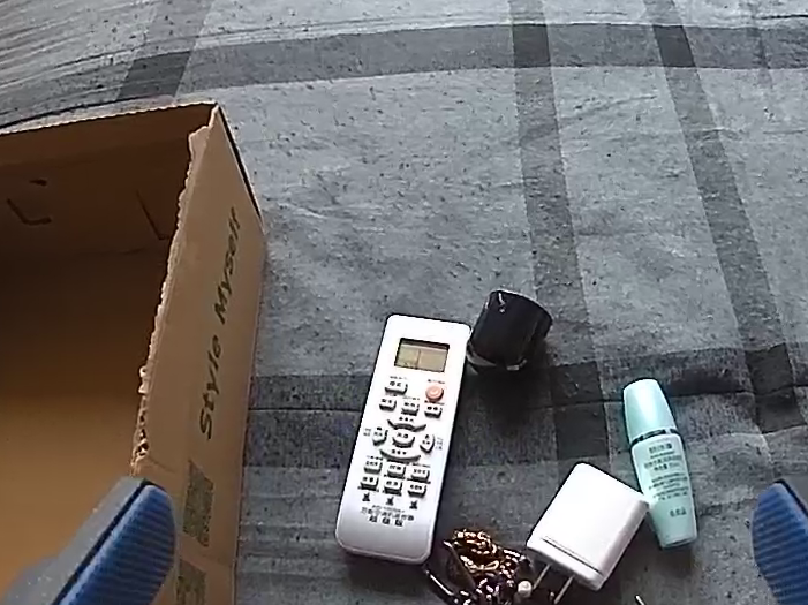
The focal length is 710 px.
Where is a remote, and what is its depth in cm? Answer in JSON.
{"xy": [400, 440], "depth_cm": 34.8}
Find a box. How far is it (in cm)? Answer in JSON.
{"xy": [223, 400], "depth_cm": 32.8}
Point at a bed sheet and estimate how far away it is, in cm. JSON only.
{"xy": [597, 122], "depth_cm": 48.6}
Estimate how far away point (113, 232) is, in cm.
41.8
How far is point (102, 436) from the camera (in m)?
0.363
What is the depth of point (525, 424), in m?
0.368
